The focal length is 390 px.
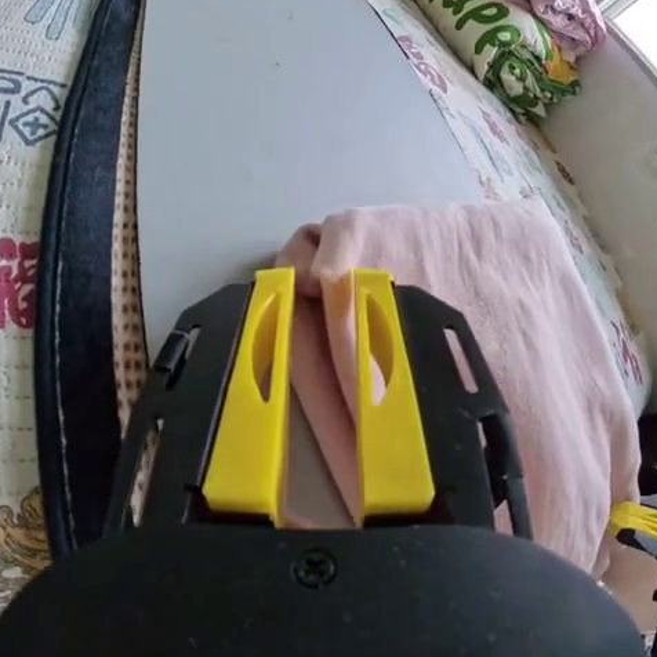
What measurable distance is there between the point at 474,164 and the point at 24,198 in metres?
0.741

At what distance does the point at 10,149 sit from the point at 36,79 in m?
0.079

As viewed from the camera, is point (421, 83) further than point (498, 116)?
No

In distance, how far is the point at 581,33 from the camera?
1197mm

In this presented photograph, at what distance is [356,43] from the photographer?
572 mm

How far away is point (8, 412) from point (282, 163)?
29.2 centimetres

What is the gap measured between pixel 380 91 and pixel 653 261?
162.1 cm

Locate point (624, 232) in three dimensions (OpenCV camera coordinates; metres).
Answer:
(1.379, -0.390, 1.454)

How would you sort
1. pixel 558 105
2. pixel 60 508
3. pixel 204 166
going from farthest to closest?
pixel 558 105 → pixel 204 166 → pixel 60 508

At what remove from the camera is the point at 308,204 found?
332 millimetres

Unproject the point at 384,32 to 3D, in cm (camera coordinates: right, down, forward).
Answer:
(13.1, -65.8, 70.2)

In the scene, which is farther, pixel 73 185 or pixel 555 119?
pixel 555 119

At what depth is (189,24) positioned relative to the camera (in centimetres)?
32.6

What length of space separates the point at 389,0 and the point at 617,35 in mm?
1266

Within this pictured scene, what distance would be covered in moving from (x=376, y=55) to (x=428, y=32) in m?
0.901

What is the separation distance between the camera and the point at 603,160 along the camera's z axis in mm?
1474

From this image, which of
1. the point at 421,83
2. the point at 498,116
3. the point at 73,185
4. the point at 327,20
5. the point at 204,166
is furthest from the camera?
the point at 498,116

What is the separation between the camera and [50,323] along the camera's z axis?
0.185 meters

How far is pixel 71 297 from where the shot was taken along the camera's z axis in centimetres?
19.4

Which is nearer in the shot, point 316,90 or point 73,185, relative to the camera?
point 73,185

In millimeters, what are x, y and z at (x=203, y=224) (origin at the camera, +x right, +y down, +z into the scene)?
(-89, -72, 260)

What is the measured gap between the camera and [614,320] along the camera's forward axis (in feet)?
3.509

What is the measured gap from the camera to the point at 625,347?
1.041 meters
